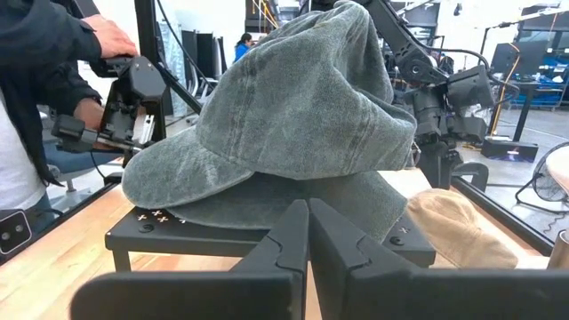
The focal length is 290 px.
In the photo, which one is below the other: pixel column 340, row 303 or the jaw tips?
pixel column 340, row 303

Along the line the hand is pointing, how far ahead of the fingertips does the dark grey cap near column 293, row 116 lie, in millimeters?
62 millimeters

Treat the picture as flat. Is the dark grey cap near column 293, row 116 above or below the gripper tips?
above

